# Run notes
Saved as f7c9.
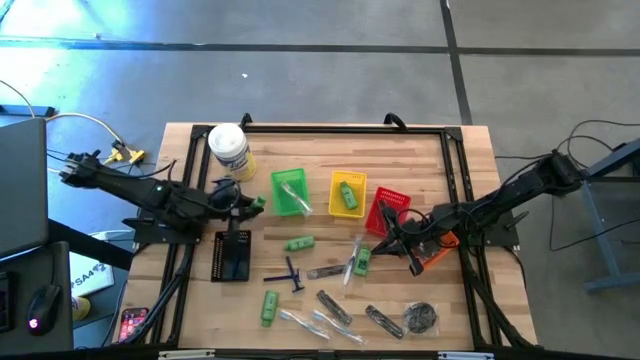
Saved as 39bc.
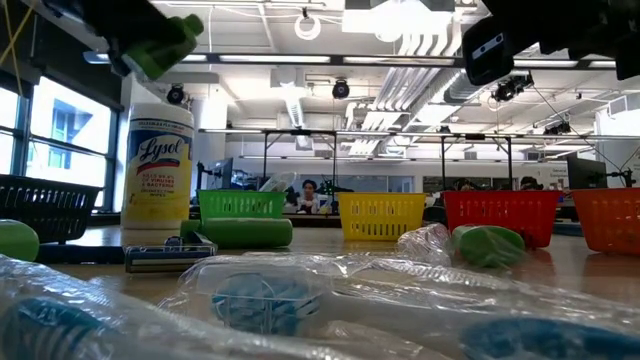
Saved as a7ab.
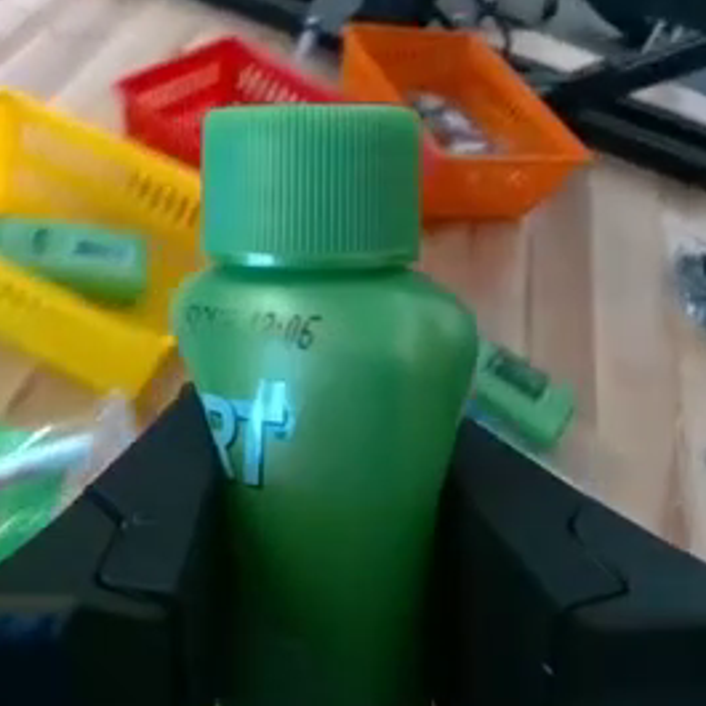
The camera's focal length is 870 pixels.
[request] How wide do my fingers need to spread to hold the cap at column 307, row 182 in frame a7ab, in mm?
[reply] In reality, the cap at column 307, row 182 in frame a7ab is 20 mm wide.
